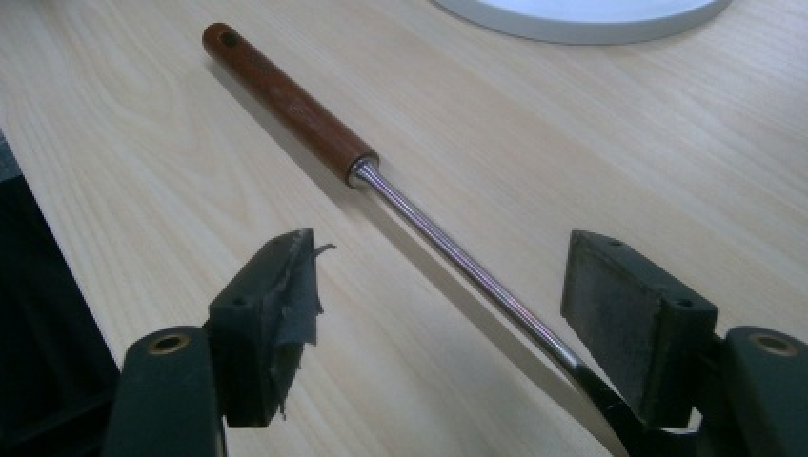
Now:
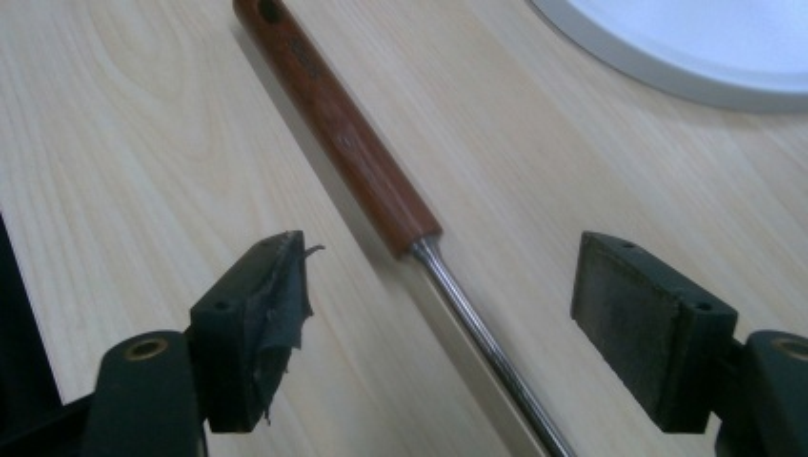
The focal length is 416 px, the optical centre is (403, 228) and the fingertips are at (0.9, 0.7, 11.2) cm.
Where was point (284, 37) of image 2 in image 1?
[242, 53]
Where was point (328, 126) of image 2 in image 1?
[281, 102]
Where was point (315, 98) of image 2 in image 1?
[269, 86]
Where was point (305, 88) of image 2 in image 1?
[261, 82]
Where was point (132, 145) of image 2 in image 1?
[138, 154]
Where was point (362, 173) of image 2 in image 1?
[310, 127]
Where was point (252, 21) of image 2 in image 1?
[218, 50]
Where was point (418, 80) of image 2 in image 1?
[353, 71]
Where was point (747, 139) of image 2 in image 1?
[629, 63]
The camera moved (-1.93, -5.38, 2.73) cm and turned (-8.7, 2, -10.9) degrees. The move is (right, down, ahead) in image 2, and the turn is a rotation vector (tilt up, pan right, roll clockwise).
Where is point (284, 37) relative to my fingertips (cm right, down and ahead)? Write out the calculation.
In image 1: (242, 53)
Lens distortion: small
Corrected for the turn = (242, 53) rotated by (8.7, -2, 10.9) degrees = (256, -63)
Shift in y = -63 − 37 = -100 px
Pixels from centre = -63 − 228 = -291 px
Depth = (focal length × move down − pixels from centre × move ahead) / shift = (416 × (-5.38) − (-291) × 2.73) / (-100) = (-2238.08 − (-794.43)) / (-100) = -1443.65 / (-100) = 14.4 cm
Right of the camera = (x − centre x) × depth / focal length = (284 − 403) × 14.4 / 416 = -4.1 cm
Down from the camera = (y − centre y) × depth / focal length = (37 − 228) × 14.4 / 416 = -6.6 cm
Offset = (right, down, depth) − fingertips = (-4.1, -6.6, 14.4) − (0.9, 0.7, 11.2) = (-5.0, -7.3, 3.2) cm
Between the fingers? no
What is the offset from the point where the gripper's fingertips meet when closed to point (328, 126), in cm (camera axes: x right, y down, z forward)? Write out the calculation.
In image 1: (281, 102)
Lens distortion: small
Corrected for the turn = (281, 102) rotated by (8.7, -2, 10.9) degrees = (291, 3)
Shift in y = 3 − 126 = -123 px
Pixels from centre = 3 − 228 = -225 px
Depth = (focal length × move down − pixels from centre × move ahead) / shift = (416 × (-5.38) − (-225) × 2.73) / (-123) = (-2238.08 − (-614.25)) / (-123) = -1623.83 / (-123) = 13.2 cm
Right of the camera = (x − centre x) × depth / focal length = (328 − 403) × 13.2 / 416 = -2.4 cm
Down from the camera = (y − centre y) × depth / focal length = (126 − 228) × 13.2 / 416 = -3.2 cm
Offset = (right, down, depth) − fingertips = (-2.4, -3.2, 13.2) − (0.9, 0.7, 11.2) = (-3.3, -3.9, 2.0) cm
Between the fingers? no
